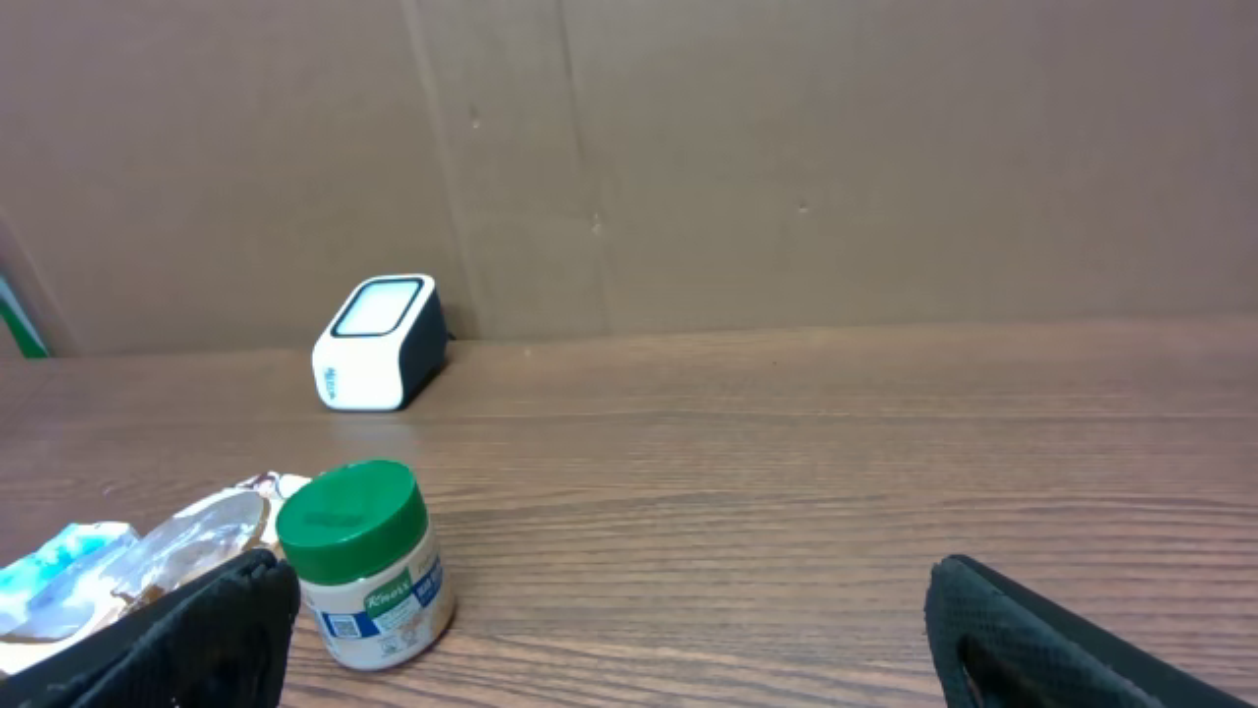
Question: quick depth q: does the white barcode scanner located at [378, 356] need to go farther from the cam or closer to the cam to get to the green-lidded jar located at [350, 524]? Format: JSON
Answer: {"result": "closer"}

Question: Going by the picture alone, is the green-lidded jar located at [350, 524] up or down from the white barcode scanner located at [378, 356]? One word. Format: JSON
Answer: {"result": "down"}

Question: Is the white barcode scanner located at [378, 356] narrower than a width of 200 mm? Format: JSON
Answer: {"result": true}

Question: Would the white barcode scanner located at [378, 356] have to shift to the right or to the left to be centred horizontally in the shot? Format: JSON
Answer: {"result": "right"}

